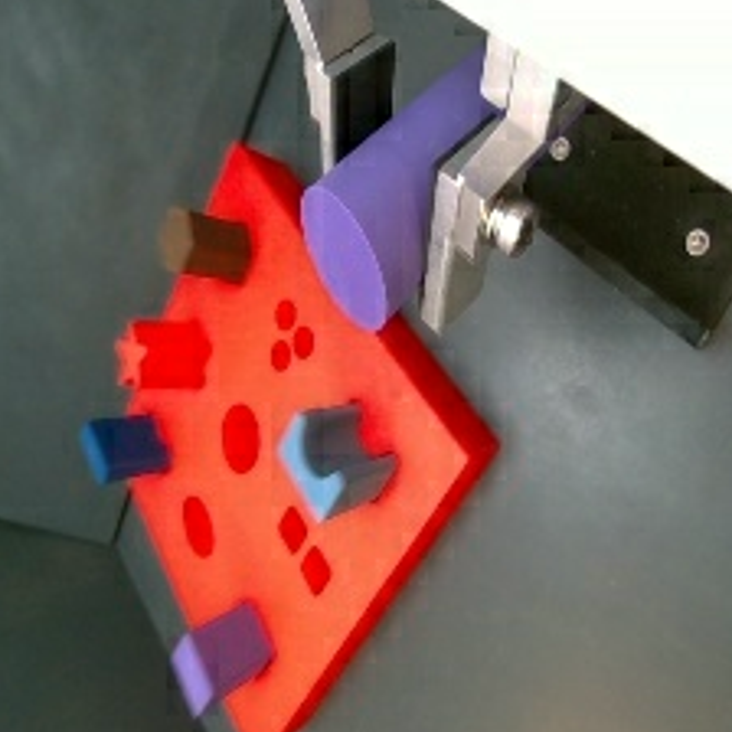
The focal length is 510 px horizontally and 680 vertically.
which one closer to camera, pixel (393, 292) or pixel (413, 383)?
pixel (393, 292)
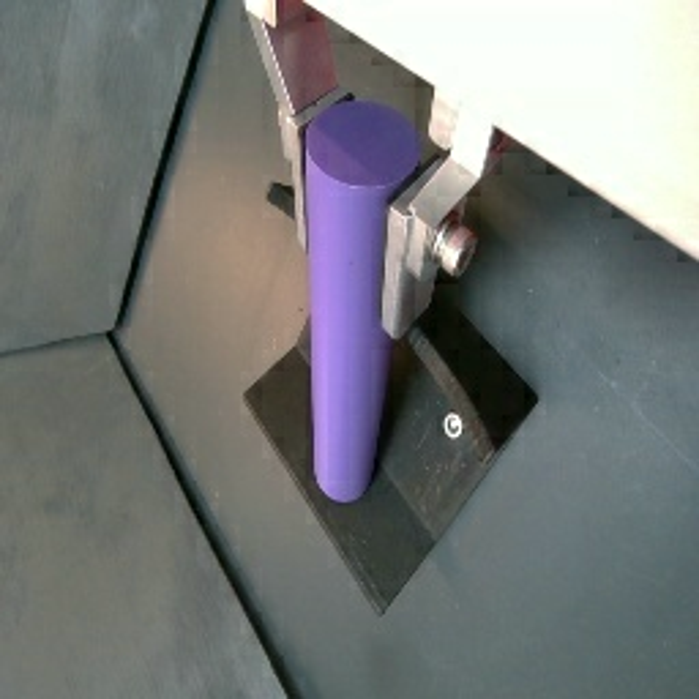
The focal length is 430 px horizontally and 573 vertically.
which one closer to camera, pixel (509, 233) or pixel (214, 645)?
pixel (509, 233)
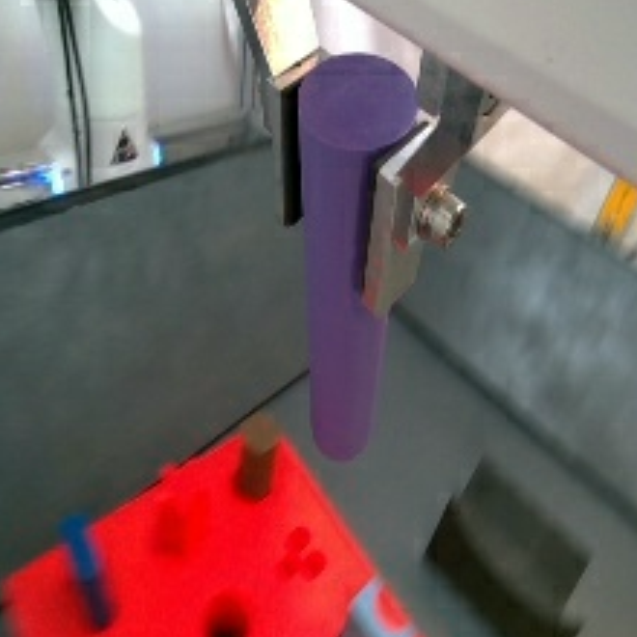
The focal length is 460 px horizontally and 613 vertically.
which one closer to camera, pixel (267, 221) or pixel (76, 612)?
pixel (76, 612)
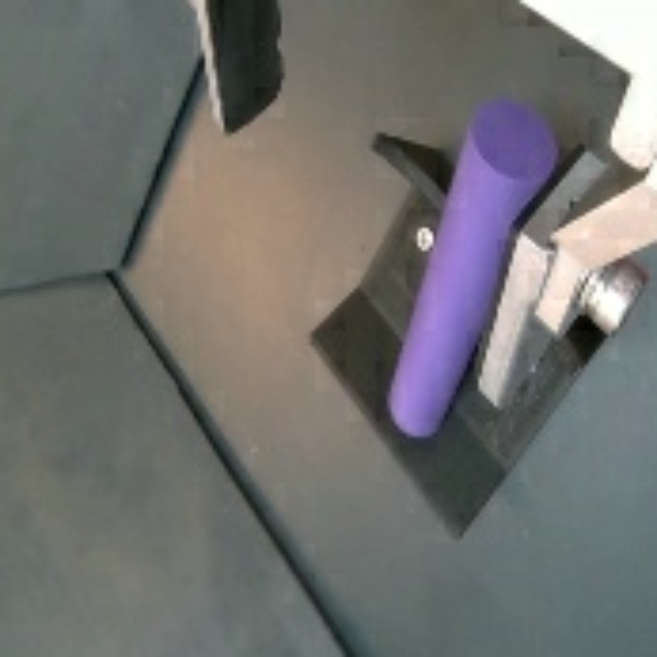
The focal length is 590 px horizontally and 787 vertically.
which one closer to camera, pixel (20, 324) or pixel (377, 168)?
pixel (377, 168)
